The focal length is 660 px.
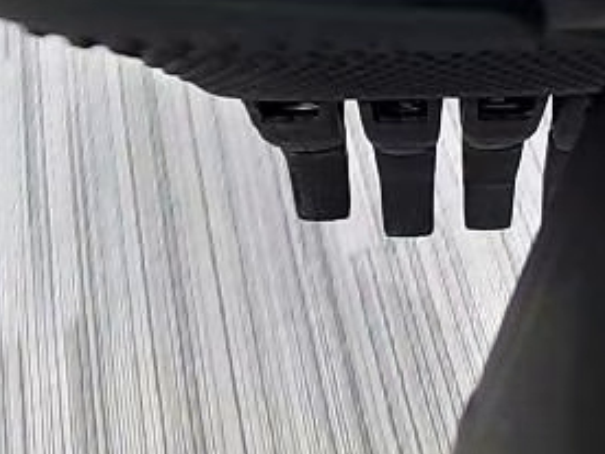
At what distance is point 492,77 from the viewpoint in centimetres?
7.8

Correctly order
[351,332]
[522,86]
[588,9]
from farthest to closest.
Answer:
[351,332], [522,86], [588,9]

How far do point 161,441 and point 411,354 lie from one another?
0.204 metres

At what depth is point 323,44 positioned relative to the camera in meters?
0.069

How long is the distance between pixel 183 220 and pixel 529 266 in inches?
21.54

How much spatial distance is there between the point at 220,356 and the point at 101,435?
4.17 inches

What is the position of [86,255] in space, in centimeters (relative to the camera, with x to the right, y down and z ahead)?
(-18.0, 2.2, 63.5)

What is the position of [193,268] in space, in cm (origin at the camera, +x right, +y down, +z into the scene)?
(-8.7, 3.3, 60.0)

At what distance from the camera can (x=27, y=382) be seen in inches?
24.19

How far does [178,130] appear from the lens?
0.650m

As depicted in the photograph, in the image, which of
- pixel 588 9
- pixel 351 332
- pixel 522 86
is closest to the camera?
pixel 588 9

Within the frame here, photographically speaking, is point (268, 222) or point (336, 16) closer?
point (336, 16)

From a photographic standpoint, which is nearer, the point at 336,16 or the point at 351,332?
the point at 336,16

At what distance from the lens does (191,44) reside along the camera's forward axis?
0.243 ft

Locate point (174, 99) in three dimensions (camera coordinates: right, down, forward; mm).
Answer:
(-118, -122, 662)

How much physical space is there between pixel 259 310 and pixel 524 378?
495mm

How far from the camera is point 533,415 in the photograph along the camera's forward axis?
0.267 feet

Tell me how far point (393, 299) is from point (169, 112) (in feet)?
0.923

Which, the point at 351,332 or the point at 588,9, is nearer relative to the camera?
the point at 588,9

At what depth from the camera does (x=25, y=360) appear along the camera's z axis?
621 millimetres

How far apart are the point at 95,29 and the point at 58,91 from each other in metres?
0.674

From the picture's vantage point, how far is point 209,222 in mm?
609

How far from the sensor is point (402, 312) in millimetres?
539
